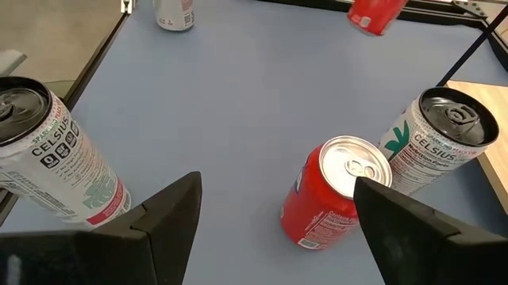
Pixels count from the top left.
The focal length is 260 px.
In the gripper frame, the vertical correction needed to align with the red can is 1.6 inches down.
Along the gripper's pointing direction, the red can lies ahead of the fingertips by 2.3 inches.
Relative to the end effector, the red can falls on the right.
